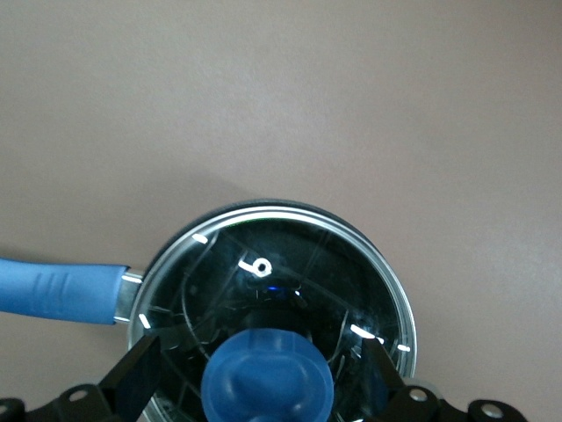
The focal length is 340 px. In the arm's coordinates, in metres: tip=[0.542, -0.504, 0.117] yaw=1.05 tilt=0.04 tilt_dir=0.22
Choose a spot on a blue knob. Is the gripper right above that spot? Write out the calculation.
Blue knob: pixel (268, 382)
Going straight down, the gripper lands at: (262, 343)
Offset right in the picture ~ 0.003 m
Offset up in the picture ~ -0.006 m
Picture right, in the arm's axes = (cos(yaw), sin(yaw)) = (cos(1.05), sin(1.05)) = (0.498, 0.867)
Picture up, in the arm's axes = (-sin(yaw), cos(yaw)) = (-0.867, 0.498)
Move = offset right * picture right + offset up * picture up = 0.003 * (0.498, 0.867) + (-0.006) * (-0.867, 0.498) = (0.007, 0.000) m
Target = tip + move = (0.542, -0.504) + (0.007, 0.000) = (0.549, -0.504) m
Distance to move = sqrt(0.007**2 + 0.000**2) = 0.007 m
Lined up (within 0.02 m)? 0.007 < 0.02, so yes
